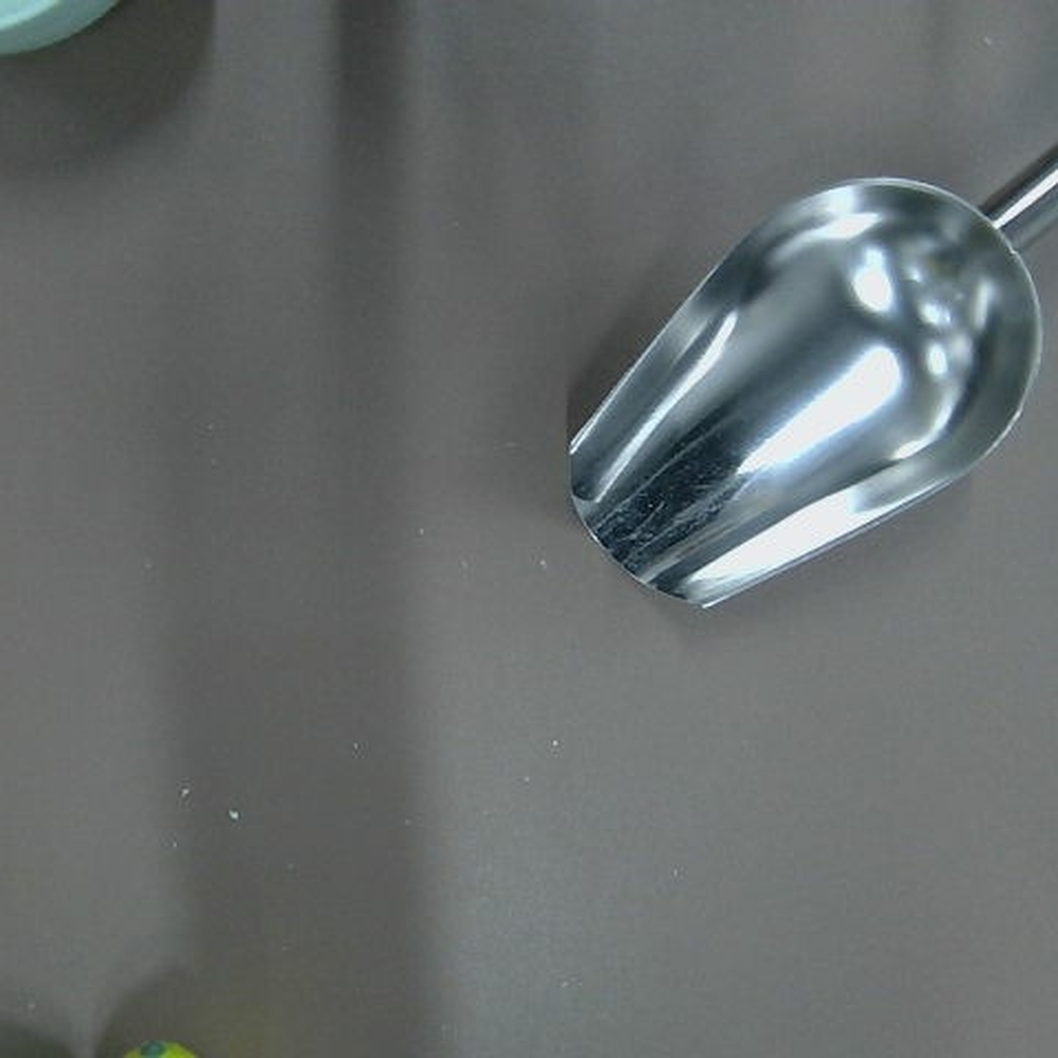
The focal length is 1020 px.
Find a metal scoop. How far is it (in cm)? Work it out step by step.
Location: (849, 362)
Endpoints: (811, 197), (956, 477)
Apparent size = sqrt((956 - 811)**2 + (477 - 197)**2) = 315 px
Physical size ~ 9.7 cm
Distance = focal length * physical size / apparent size = 1020 * 9.7 / 315 = 31.4 cm
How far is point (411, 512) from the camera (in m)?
0.356
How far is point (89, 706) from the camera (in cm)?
36.9
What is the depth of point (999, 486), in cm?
34.1
